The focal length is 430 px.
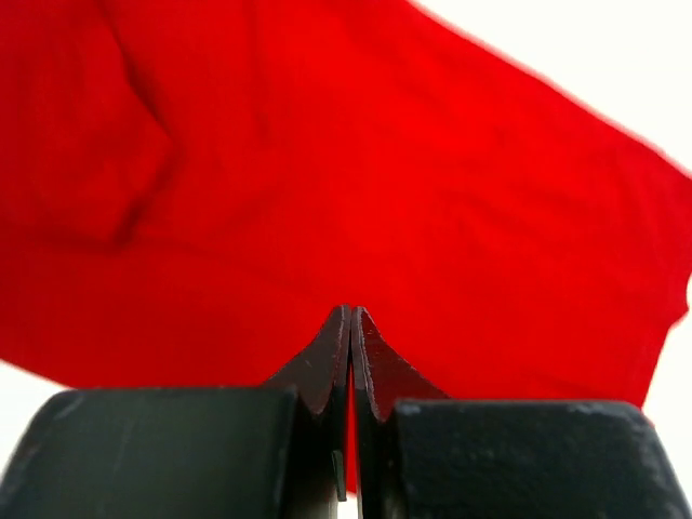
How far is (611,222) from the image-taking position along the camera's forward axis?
1.066 ft

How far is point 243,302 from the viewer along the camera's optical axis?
26.5 cm

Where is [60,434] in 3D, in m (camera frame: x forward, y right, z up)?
(0.032, -0.022, -0.013)

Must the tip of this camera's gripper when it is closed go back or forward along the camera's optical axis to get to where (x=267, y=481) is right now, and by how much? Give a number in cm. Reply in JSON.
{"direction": "back", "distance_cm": 11.7}

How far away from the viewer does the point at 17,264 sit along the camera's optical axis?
23.9 centimetres

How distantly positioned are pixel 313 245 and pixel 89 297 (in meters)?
0.135

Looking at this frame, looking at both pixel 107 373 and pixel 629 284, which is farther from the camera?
pixel 629 284

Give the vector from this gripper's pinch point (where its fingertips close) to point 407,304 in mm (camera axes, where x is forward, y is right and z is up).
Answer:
(138, 37, -8)

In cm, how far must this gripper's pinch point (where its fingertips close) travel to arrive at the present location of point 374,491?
8.9

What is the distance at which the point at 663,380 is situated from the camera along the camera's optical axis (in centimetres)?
33.0

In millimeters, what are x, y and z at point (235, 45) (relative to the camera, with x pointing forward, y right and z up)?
(271, -77, 141)

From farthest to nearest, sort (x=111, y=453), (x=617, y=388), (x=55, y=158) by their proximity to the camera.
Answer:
(x=617, y=388) → (x=55, y=158) → (x=111, y=453)

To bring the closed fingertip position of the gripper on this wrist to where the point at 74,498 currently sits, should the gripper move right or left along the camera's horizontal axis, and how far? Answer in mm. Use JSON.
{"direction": "left", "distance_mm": 18}

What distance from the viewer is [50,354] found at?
0.790ft

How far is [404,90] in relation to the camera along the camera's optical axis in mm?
294

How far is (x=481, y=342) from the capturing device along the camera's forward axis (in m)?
0.297

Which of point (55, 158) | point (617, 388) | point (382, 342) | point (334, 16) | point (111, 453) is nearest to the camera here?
point (111, 453)

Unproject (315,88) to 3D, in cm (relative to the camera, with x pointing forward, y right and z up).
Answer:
(28.1, -2.6, 11.8)

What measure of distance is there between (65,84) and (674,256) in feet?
1.464

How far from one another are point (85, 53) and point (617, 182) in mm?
380

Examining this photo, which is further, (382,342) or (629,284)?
(629,284)

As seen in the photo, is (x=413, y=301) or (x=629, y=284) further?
(x=629, y=284)

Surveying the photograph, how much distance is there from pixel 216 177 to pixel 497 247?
0.645ft

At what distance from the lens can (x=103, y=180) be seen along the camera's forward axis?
0.251 metres

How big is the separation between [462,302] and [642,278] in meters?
0.154

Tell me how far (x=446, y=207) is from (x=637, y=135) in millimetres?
178

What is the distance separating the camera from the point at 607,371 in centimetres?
31.7
